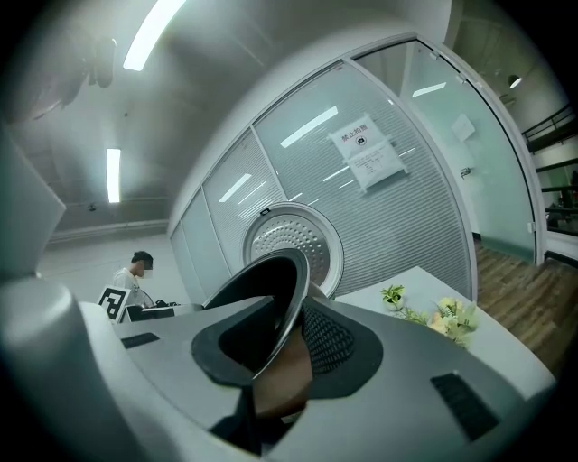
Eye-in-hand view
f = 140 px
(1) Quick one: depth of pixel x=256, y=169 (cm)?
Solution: Depth: 120.5cm.
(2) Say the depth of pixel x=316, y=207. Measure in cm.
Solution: Looks like 98.0cm.
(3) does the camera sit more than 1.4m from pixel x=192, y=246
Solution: yes
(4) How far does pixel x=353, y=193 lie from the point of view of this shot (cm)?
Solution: About 84.4cm from the camera.
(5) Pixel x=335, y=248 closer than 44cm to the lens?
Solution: yes
